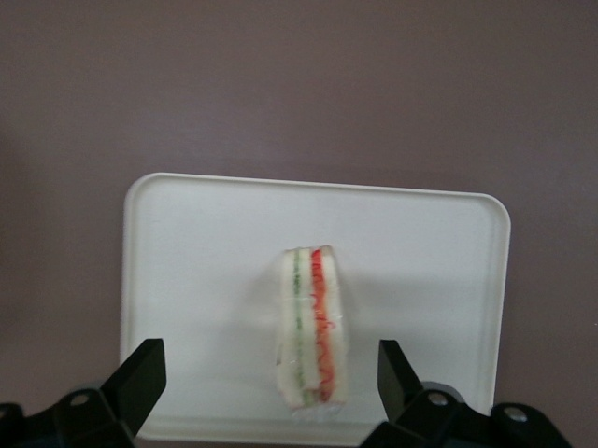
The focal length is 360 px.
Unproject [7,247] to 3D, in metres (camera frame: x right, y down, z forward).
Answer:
(-0.290, 0.019, 0.355)

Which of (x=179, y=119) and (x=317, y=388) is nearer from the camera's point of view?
(x=317, y=388)

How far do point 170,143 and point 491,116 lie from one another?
12.69 inches

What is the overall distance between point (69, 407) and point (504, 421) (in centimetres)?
11.7

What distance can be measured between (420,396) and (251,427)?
31.8 cm

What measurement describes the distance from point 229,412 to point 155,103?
0.319m

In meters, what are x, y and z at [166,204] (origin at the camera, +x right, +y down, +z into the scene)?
(-0.133, -0.024, 0.356)

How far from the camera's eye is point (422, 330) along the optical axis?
37.3 cm

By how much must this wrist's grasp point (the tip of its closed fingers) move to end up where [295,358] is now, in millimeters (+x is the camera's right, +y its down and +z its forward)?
(7, 62, 155)

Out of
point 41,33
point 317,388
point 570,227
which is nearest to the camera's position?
point 317,388

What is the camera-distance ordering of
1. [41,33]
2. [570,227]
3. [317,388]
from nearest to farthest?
[317,388] < [41,33] < [570,227]

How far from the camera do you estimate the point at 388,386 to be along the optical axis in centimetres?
13.0

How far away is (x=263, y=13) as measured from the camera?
0.352m

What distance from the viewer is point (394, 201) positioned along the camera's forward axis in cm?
36.5

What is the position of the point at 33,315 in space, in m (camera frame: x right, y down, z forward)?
(-0.268, 0.086, 0.360)

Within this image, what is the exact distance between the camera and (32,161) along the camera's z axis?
35.2cm

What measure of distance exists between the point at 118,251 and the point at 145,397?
264mm

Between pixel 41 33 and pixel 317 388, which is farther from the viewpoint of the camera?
pixel 41 33

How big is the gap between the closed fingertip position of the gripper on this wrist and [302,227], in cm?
20.7

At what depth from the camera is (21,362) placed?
36.2 cm

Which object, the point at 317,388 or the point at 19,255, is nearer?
the point at 317,388

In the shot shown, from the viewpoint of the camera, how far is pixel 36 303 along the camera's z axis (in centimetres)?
35.9

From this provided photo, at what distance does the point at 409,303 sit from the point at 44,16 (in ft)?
1.487

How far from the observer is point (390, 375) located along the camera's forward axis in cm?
12.6

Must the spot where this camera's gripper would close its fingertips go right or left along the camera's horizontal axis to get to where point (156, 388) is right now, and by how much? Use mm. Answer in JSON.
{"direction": "left", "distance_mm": 44}

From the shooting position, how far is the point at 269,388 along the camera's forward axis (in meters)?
0.370

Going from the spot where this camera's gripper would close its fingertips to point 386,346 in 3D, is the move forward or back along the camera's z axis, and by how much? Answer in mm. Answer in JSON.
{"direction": "back", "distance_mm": 23}
